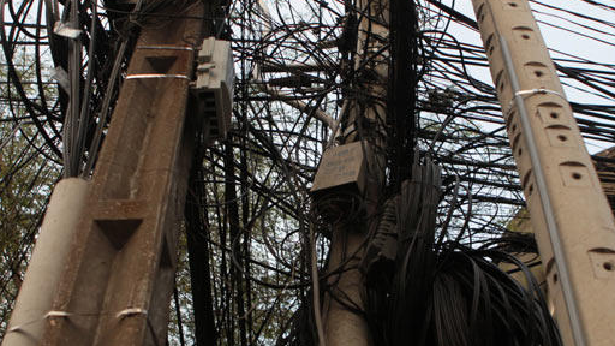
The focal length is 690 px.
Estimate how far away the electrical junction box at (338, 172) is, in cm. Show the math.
Edges: (314, 175), (366, 175)
Actual size ~ 24.0 cm
Size in pixels = 366 - 314 = 52 px
Depth = focal length * actual size / size in pixels = 690 * 24.0 / 52 = 318.5 cm
